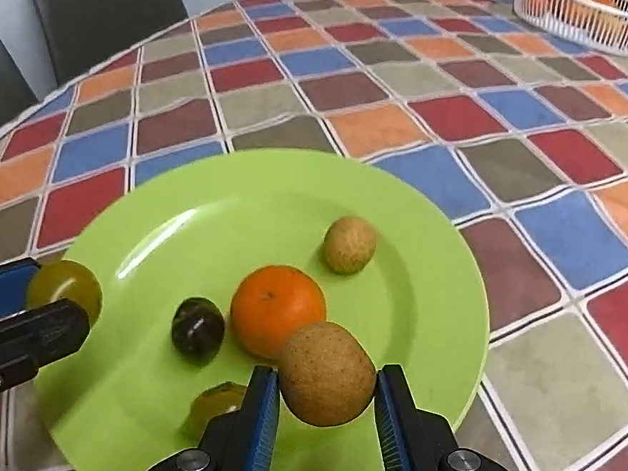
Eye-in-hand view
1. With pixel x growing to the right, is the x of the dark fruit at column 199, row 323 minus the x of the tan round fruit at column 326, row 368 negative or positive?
negative
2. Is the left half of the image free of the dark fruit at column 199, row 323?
no
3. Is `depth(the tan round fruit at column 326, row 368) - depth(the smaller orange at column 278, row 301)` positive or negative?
negative
